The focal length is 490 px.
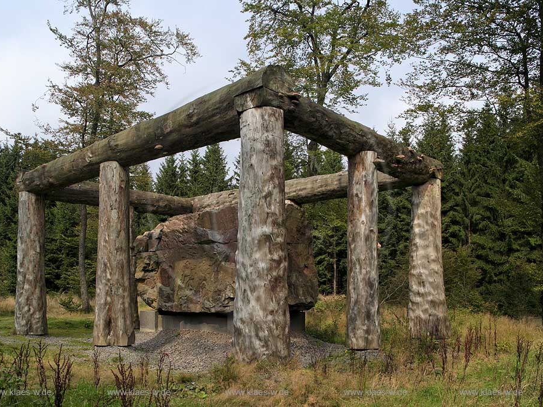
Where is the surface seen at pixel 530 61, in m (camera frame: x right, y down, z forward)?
(6.89, -3.77, 13.29)

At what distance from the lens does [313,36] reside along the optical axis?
1544 cm

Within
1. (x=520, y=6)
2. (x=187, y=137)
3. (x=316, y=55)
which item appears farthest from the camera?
(x=316, y=55)

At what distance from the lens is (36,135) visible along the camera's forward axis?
16031 millimetres

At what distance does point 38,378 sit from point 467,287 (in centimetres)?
1349

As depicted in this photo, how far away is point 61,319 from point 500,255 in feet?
54.5

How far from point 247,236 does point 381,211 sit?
20.6 metres

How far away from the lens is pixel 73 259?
78.7 ft

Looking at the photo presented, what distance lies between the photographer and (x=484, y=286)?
18832 millimetres

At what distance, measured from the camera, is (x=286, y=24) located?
1570 cm

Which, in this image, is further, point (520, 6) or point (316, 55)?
point (316, 55)

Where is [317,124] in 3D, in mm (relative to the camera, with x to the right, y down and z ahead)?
(600, -1040, 6482)

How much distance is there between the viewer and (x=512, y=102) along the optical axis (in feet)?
38.7

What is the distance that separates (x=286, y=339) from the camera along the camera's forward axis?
5408mm

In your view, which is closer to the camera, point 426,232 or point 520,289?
point 426,232

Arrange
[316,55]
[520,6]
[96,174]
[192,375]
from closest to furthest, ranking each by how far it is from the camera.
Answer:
[192,375] < [96,174] < [520,6] < [316,55]

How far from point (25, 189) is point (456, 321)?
9839 mm

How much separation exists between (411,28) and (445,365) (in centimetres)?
1078

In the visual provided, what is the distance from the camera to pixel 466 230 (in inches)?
928

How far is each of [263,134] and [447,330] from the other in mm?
5856

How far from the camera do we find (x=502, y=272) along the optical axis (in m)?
20.4

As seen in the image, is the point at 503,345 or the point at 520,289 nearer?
the point at 503,345

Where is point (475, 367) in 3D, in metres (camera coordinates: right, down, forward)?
(2.64, 2.12, 6.43)
